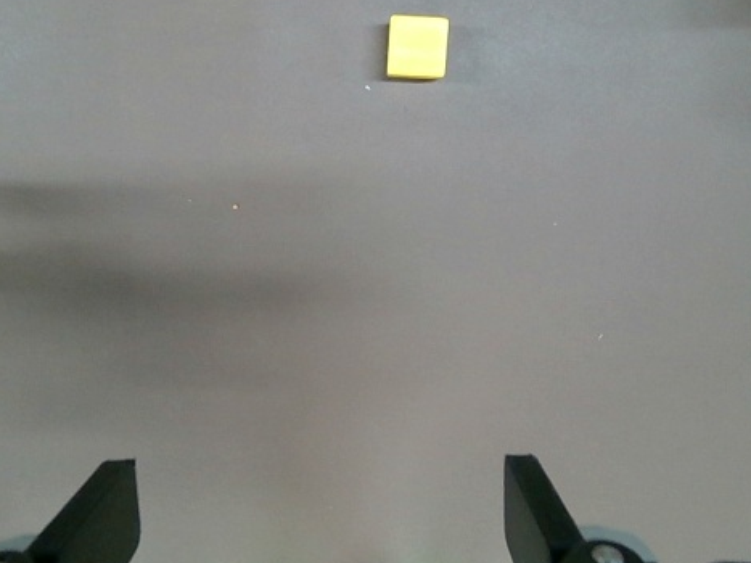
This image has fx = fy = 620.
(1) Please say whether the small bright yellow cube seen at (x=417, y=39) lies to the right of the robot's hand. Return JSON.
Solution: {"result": true}
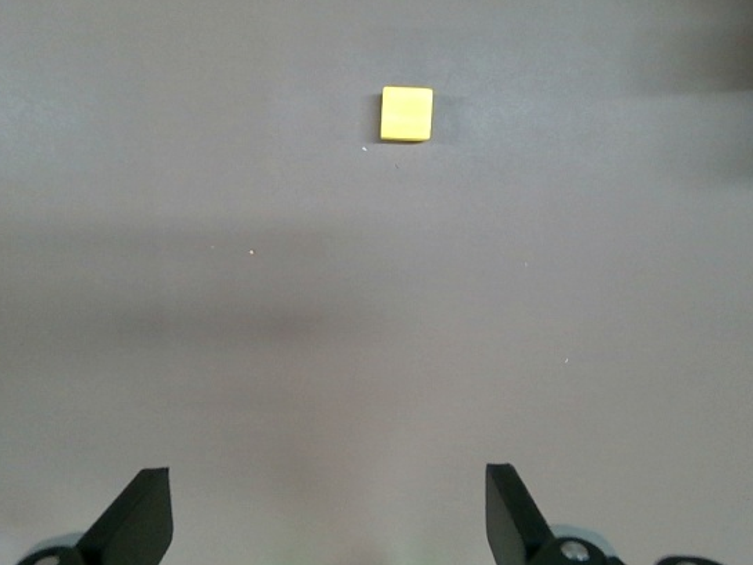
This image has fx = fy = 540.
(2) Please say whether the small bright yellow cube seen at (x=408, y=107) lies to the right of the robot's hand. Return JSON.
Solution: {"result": true}
